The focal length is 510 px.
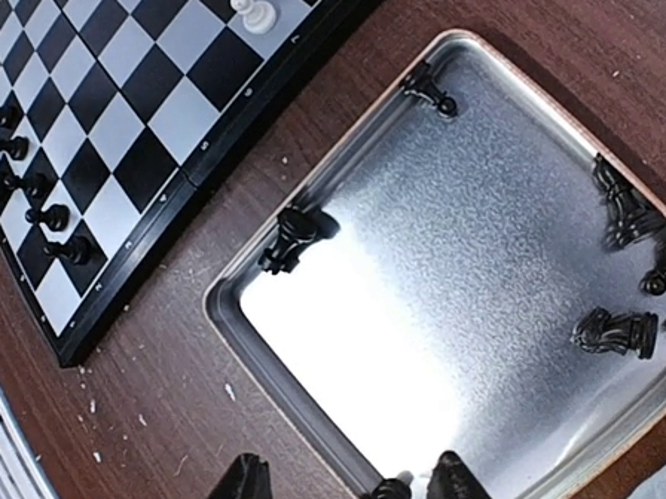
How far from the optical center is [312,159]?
0.726 feet

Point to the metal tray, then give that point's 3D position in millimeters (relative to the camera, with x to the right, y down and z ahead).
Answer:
(510,226), at (70, -8, 190)

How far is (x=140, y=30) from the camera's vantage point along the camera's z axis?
0.240 meters

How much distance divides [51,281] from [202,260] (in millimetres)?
102

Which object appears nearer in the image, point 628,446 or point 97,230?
point 628,446

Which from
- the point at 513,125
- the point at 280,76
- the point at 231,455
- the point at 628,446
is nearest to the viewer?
the point at 628,446

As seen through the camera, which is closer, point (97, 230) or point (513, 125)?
point (513, 125)

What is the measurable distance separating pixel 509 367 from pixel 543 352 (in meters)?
0.015

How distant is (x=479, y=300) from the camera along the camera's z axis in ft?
0.638

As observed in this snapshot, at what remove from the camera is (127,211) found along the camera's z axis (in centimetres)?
23.9

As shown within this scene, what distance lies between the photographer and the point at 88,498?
0.275 metres

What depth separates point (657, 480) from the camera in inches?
5.20

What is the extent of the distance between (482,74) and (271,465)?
20.0 centimetres

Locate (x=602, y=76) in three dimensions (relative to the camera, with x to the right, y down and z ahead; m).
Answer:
(0.109, -0.068, 0.176)

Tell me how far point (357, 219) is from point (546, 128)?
87mm

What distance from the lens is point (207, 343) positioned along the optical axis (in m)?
0.240

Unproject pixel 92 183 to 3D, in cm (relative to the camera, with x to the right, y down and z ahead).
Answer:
(-12.9, -3.4, 24.9)

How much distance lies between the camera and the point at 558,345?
7.20 inches
